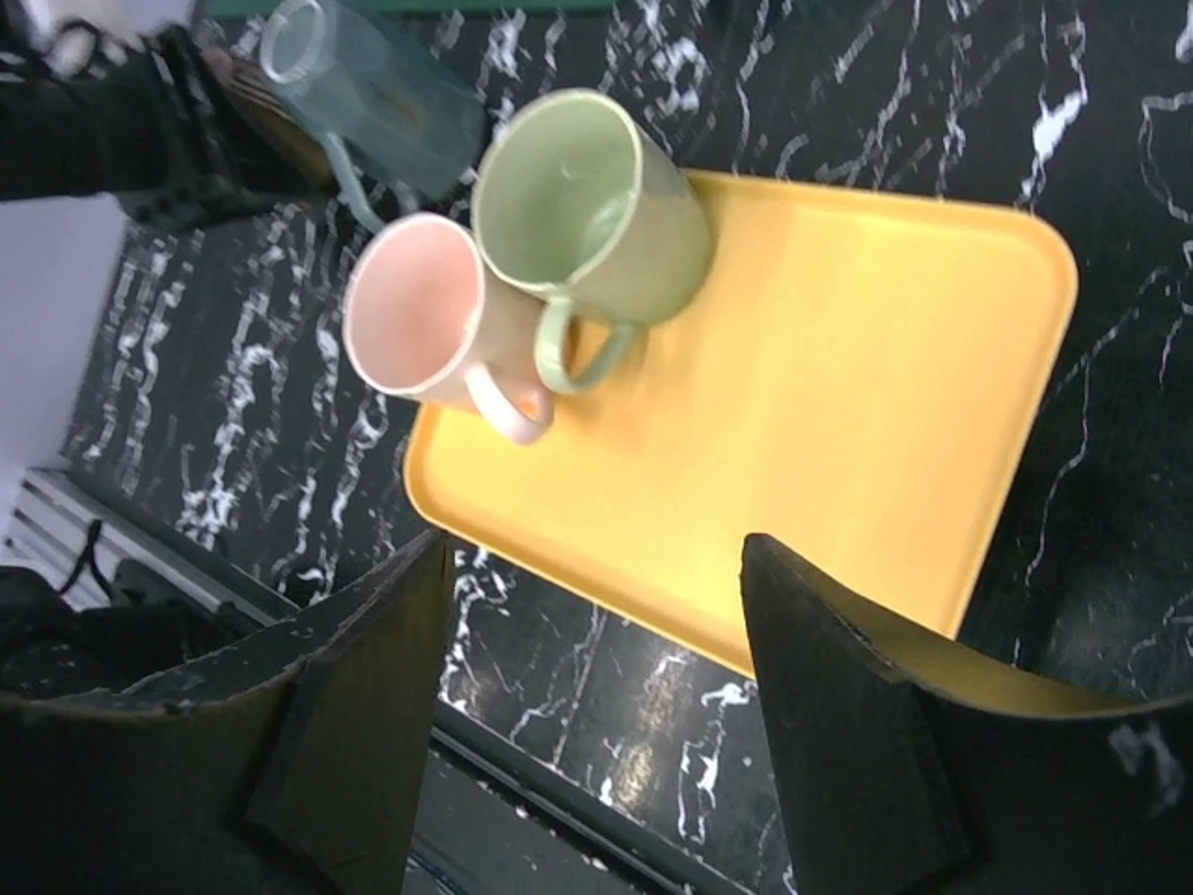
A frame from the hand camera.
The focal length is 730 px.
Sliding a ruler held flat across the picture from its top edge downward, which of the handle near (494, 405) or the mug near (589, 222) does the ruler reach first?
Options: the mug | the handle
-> the mug
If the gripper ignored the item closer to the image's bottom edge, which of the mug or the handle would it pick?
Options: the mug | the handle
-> the mug
